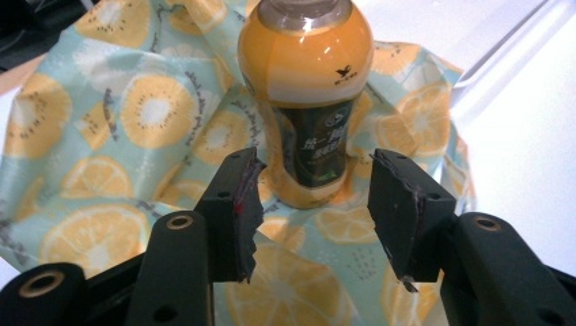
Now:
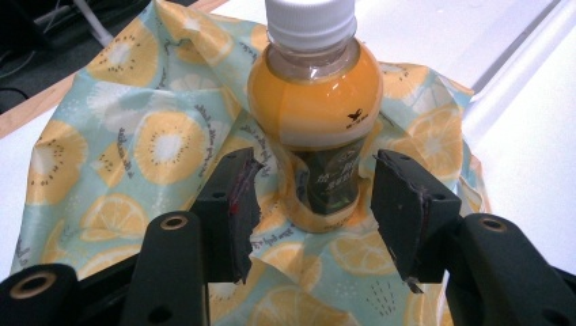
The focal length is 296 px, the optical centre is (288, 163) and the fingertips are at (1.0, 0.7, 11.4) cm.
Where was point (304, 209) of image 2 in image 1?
[291, 181]
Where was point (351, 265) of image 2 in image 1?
[334, 235]
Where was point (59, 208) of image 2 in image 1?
[38, 164]
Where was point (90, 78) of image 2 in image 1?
[78, 35]
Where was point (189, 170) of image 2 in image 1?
[176, 137]
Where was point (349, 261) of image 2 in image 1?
[333, 231]
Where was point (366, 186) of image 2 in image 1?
[353, 165]
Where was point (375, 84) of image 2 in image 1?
[366, 44]
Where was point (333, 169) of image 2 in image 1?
[320, 133]
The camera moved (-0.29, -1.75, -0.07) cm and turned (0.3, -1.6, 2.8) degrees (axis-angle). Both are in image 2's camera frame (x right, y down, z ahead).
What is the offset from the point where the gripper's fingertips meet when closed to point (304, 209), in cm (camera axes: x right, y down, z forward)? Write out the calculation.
Same point in image 1: (291, 181)
Lens distortion: small
Corrected for the turn = (291, 181) rotated by (-0.3, 1.6, -2.8) degrees = (300, 182)
Shift in y = 182 - 209 = -27 px
Pixels from centre = 182 - 163 = 19 px
Depth = (focal length · move down - pixels from centre · move ahead) / shift = (296 · (-1.75) - 19 · (-0.07)) / (-27) = (-518 - (-1.33)) / (-27) = -516.67 / (-27) = 19.1 cm
Right of the camera = (x - centre x) · depth / focal length = (304 - 288) · 19.1 / 296 = 1.0 cm
Down from the camera = (y - centre y) · depth / focal length = (209 - 163) · 19.1 / 296 = 3.0 cm
Offset = (right, down, depth) - fingertips = (1.0, 3.0, 19.1) - (1.0, 0.7, 11.4) = (0.0, 2.3, 7.7) cm
Is that point where the fingertips would close? no
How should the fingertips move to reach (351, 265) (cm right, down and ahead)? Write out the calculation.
Same point in image 1: (334, 235)
Lens distortion: small
Corrected for the turn = (334, 235) rotated by (-0.3, 1.6, -2.8) degrees = (346, 234)
Shift in y = 234 - 265 = -31 px
Pixels from centre = 234 - 163 = 71 px
Depth = (focal length · move down - pixels from centre · move ahead) / shift = (296 · (-1.75) - 71 · (-0.07)) / (-31) = (-518 - (-4.97)) / (-31) = -513.03 / (-31) = 16.5 cm
Right of the camera = (x - centre x) · depth / focal length = (351 - 288) · 16.5 / 296 = 3.5 cm
Down from the camera = (y - centre y) · depth / focal length = (265 - 163) · 16.5 / 296 = 5.7 cm
Offset = (right, down, depth) - fingertips = (3.5, 5.7, 16.5) - (1.0, 0.7, 11.4) = (2.5, 5.0, 5.1) cm
Is that point where the fingertips would close? no
